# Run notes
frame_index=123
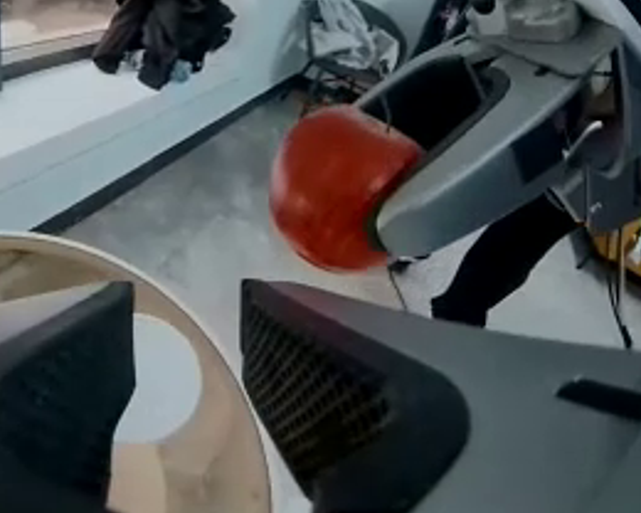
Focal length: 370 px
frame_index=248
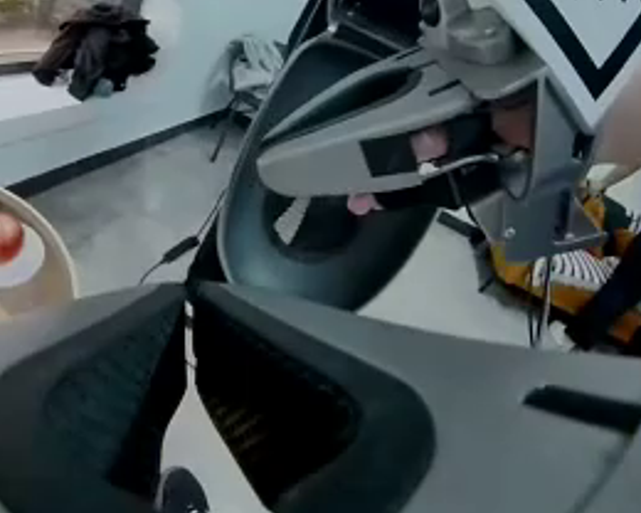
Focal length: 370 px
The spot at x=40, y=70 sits 1.051 m from the camera.
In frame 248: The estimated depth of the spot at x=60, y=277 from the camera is 0.560 m.
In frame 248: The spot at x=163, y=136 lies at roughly 1.972 m from the camera.
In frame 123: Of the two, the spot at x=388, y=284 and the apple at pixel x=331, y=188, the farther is the spot at x=388, y=284.
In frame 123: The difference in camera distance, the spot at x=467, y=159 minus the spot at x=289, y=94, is -2.203 m.
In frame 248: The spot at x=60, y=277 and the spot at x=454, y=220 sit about 2.726 m from each other.
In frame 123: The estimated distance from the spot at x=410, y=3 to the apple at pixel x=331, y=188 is 2.378 m.
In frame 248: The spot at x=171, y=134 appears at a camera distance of 2.026 m.
